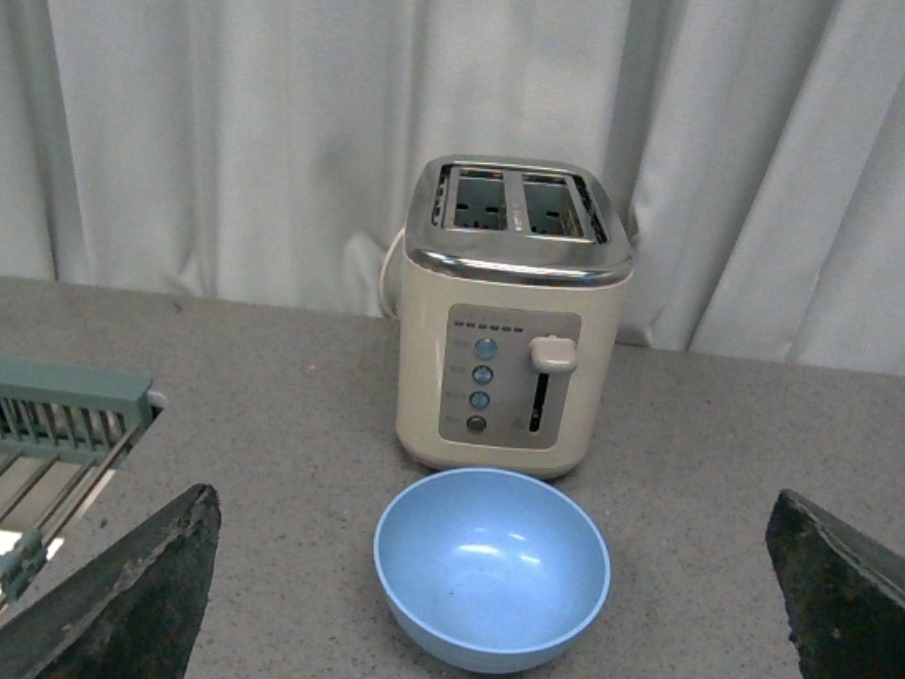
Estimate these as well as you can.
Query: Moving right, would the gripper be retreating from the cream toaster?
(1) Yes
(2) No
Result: 2
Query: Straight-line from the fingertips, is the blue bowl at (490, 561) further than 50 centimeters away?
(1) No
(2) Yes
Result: 1
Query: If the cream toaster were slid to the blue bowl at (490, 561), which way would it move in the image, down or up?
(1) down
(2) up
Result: 1
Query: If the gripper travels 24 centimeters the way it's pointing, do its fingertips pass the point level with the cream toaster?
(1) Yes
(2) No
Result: 2
